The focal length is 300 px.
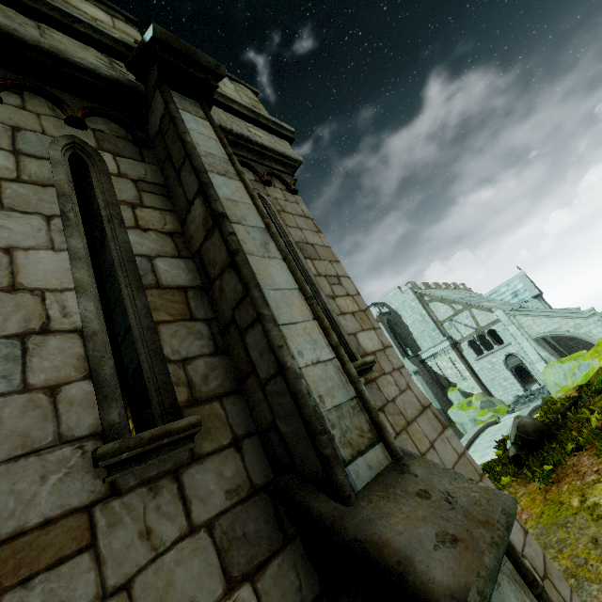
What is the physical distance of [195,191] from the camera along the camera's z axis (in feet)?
8.13

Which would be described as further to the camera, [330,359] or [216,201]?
[216,201]

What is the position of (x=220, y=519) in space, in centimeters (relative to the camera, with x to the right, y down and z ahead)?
(-42, 114, 156)

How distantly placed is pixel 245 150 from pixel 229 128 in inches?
13.6

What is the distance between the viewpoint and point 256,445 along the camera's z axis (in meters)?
1.92

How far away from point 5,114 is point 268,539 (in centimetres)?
342

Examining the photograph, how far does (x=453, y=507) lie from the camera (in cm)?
155

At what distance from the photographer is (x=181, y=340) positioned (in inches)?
79.9

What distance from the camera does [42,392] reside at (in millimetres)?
1442

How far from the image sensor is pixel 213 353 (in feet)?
7.02

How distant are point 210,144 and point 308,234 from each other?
163 centimetres

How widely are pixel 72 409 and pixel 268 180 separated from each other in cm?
347

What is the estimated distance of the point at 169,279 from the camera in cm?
226

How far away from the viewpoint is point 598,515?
657 cm

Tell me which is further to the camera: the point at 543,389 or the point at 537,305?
the point at 537,305

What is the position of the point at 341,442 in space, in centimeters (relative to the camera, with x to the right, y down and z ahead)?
(24, 83, 176)

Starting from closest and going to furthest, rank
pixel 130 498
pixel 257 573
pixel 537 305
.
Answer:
pixel 130 498 → pixel 257 573 → pixel 537 305

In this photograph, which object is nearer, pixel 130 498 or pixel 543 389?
pixel 130 498

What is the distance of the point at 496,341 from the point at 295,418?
44.6 m

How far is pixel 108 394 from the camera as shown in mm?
1589

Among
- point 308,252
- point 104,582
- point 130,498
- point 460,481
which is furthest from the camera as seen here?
point 308,252

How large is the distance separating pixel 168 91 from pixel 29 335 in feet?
8.68

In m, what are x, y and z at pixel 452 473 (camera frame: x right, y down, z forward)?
(0.92, 1.04, 1.82)
